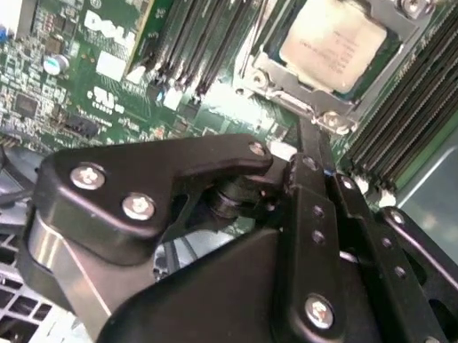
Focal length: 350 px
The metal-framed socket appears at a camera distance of 18.6 cm.
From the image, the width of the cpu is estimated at 4.3 cm.
